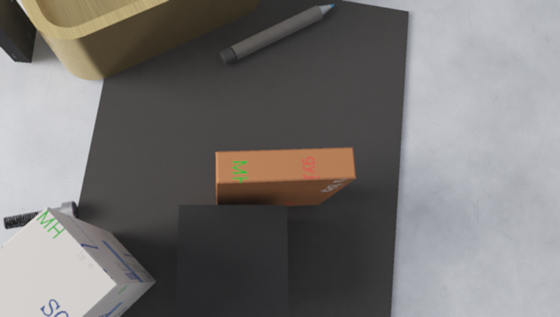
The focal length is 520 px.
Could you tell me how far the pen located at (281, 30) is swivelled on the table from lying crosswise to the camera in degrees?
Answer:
30°
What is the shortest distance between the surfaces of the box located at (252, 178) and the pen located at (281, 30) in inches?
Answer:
3.2 inches
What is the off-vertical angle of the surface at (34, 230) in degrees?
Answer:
90°
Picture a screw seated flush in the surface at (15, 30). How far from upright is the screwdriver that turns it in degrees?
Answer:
90°
